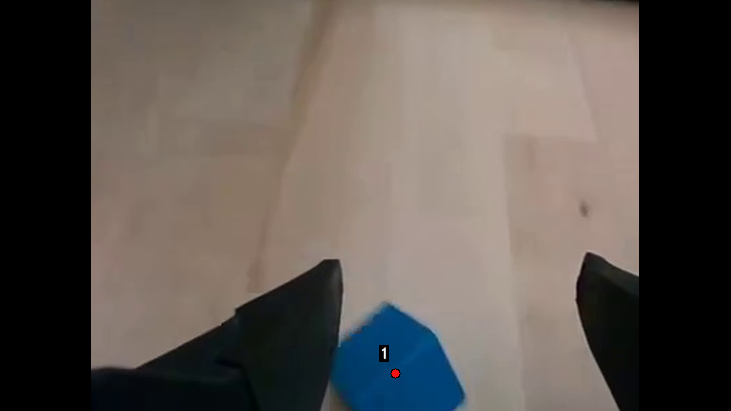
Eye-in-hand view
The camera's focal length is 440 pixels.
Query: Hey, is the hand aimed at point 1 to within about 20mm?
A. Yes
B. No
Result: B.
